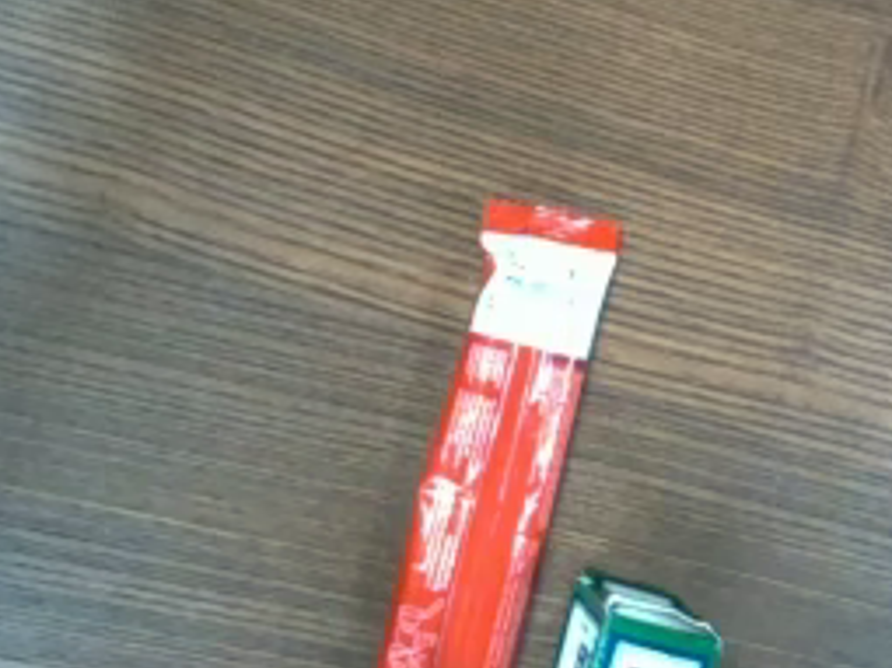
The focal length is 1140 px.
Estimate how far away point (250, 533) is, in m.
0.249
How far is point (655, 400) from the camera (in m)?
0.263
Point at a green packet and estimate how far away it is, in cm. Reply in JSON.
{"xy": [638, 648], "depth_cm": 22.4}
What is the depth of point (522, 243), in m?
0.252
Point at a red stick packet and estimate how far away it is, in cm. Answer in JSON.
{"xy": [554, 246], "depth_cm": 25.4}
